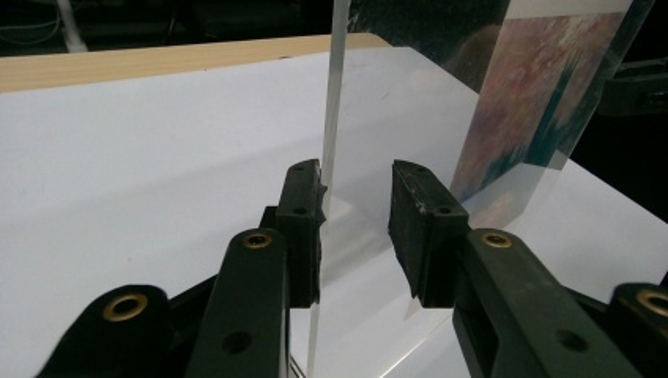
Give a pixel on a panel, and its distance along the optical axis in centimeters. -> x=331, y=158, 9.6 centimeters
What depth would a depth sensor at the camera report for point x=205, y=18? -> Depth: 101.2 centimeters.
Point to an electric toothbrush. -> I can't find the electric toothbrush in this picture.
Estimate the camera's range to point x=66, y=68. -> It's 38.4 centimeters away.
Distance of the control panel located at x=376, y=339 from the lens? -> I can't spot any control panel.
